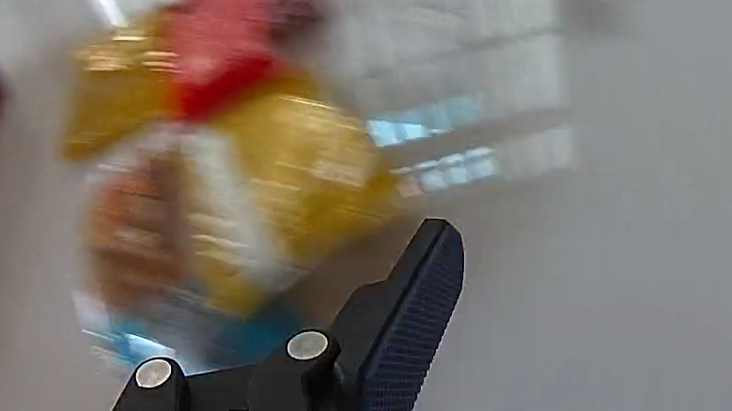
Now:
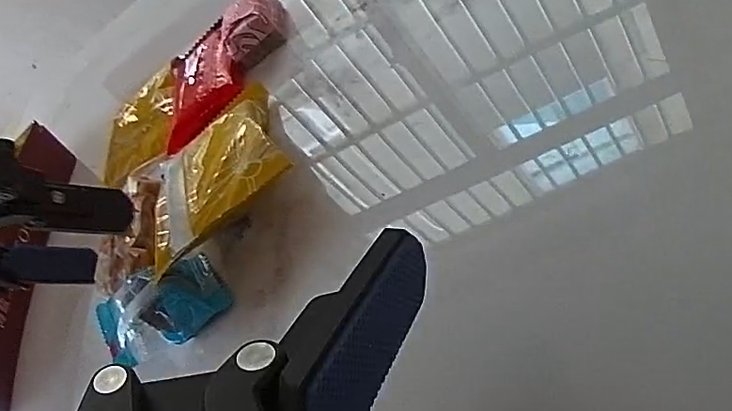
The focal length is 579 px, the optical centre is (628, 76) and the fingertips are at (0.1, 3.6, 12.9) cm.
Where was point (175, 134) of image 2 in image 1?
[187, 100]
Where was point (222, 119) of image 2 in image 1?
[276, 100]
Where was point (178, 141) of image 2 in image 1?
[195, 109]
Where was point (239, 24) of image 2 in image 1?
out of view
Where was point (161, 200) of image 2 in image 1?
[190, 181]
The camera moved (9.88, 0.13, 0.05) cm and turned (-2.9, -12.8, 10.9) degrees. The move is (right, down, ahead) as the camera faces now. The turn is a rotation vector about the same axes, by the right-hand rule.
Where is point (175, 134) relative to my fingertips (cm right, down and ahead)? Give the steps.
In image 1: (187, 100)
Lens distortion: too large to triangulate
Depth ≈ 23.0 cm
Right of the camera ≈ -23.4 cm
Down from the camera ≈ 3.0 cm
Offset = (right, down, depth) - fingertips = (-23.4, 3.0, 23.0) - (0.1, 3.6, 12.9) = (-23.5, -0.6, 10.1) cm
Between the fingers? no
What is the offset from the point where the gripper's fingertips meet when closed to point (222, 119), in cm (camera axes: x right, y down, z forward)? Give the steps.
In image 1: (276, 100)
Lens distortion: too large to triangulate
Depth ≈ 20.5 cm
Right of the camera ≈ -17.6 cm
Down from the camera ≈ 1.9 cm
Offset = (right, down, depth) - fingertips = (-17.6, 1.9, 20.5) - (0.1, 3.6, 12.9) = (-17.7, -1.7, 7.6) cm
Between the fingers? no
